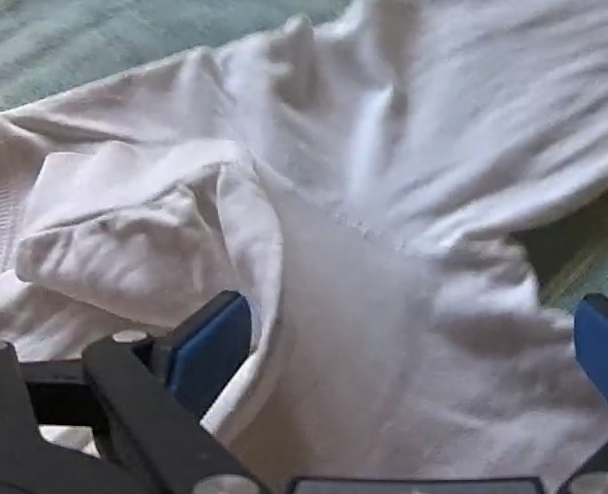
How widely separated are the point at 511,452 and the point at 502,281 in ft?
0.186

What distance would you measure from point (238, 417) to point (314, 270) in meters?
0.059

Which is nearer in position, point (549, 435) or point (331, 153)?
point (549, 435)

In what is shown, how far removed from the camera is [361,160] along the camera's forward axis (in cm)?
24.0

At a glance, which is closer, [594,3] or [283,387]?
[283,387]

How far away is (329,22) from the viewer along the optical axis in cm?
27.7

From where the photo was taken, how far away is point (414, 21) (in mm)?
276

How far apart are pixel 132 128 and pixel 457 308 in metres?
0.149

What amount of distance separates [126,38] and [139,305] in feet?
0.494

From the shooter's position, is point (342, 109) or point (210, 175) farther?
point (342, 109)

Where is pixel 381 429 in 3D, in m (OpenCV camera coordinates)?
(0.022, 0.057, 0.193)

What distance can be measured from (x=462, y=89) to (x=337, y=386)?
0.134 m

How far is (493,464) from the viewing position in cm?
18.5

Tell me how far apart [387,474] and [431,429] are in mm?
20

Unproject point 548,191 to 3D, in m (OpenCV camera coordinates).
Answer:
(0.089, -0.019, 0.221)

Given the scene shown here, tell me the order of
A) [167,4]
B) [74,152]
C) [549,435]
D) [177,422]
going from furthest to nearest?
[167,4] → [74,152] → [549,435] → [177,422]

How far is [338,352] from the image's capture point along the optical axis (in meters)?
0.205

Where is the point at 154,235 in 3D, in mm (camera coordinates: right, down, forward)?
(-46, -3, 195)

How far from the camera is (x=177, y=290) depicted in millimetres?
197

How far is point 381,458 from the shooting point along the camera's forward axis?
0.189m

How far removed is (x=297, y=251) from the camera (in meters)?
0.223

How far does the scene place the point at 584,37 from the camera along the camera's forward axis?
264 mm

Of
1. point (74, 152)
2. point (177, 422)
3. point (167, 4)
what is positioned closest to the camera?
point (177, 422)
